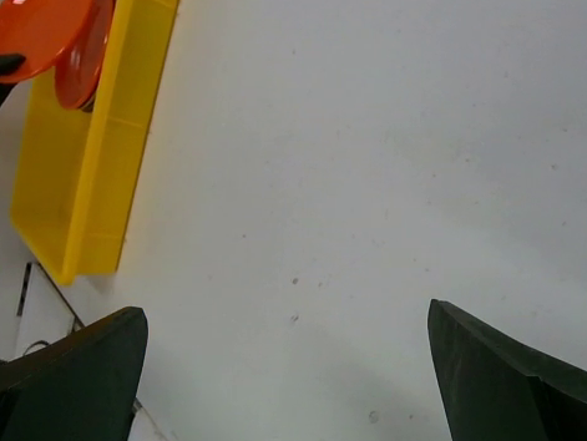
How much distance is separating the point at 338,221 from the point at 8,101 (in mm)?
588

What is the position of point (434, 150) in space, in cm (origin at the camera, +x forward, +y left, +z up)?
(28.4, -8.1, 4.0)

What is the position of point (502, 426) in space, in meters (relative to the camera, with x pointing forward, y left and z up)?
(0.091, -0.040, -0.040)

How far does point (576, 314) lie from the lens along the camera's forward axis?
0.218 m

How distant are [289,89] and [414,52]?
4.36 inches

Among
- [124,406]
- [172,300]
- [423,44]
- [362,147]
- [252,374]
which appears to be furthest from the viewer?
[172,300]

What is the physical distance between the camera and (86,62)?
548 millimetres

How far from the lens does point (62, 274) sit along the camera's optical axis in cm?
51.4

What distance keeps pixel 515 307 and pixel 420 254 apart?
0.201 feet

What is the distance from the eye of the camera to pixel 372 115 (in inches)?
12.63

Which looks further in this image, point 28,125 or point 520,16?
point 28,125

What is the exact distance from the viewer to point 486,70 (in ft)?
0.876

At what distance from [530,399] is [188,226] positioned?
41.3 centimetres

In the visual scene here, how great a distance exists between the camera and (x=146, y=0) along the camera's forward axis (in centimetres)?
48.9

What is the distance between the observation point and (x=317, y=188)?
349mm

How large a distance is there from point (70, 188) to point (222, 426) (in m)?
0.450

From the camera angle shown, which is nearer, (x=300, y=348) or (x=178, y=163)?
(x=300, y=348)

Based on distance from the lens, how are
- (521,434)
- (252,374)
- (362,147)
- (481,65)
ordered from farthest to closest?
(252,374) > (362,147) > (481,65) > (521,434)

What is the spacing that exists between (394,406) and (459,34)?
0.217 metres

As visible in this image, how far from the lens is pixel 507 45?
0.853ft

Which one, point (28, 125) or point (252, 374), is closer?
point (252, 374)

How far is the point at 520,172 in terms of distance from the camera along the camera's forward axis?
0.246 meters

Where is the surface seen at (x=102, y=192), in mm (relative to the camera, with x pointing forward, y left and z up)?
(518, 198, 29)
